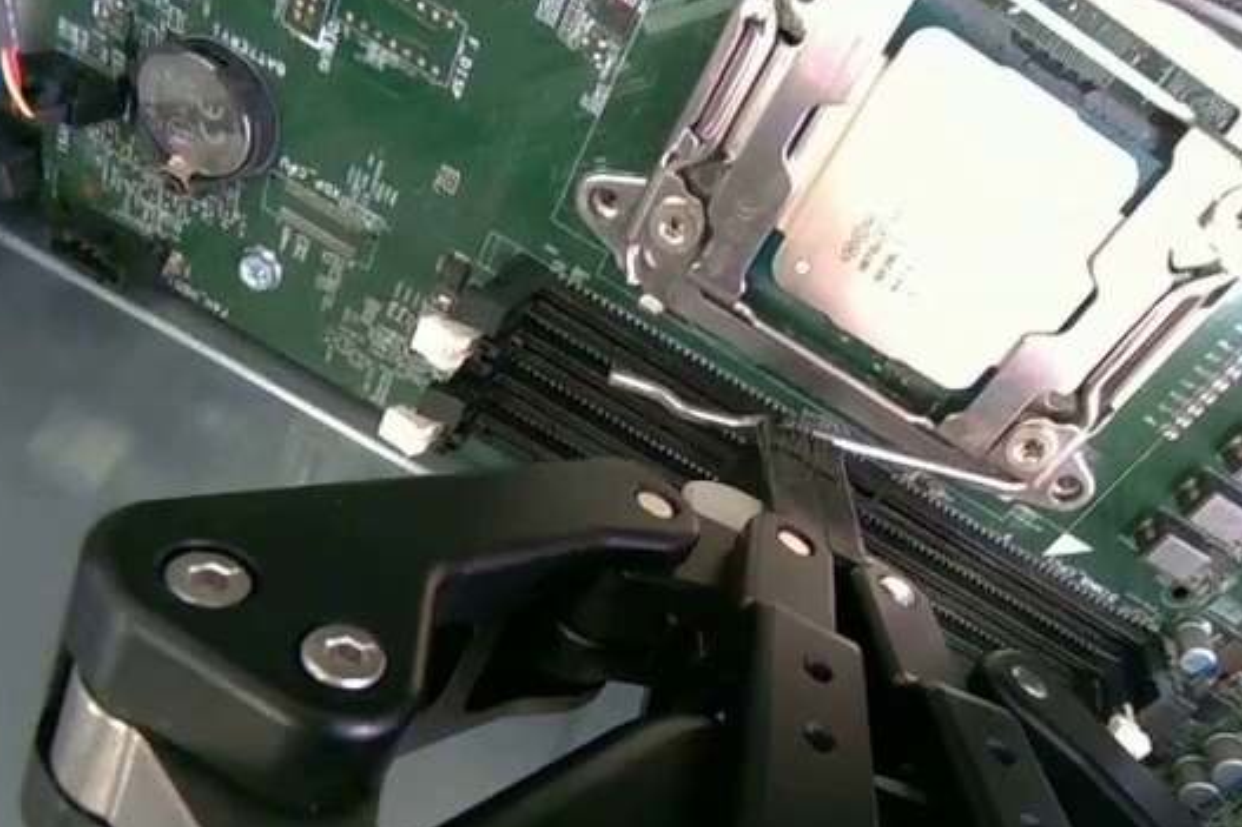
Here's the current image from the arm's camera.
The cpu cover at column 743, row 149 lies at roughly 13.8 cm from the camera.
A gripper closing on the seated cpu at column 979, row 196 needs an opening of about 4.4 cm.
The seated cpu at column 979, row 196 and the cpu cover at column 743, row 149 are 3.5 cm apart.
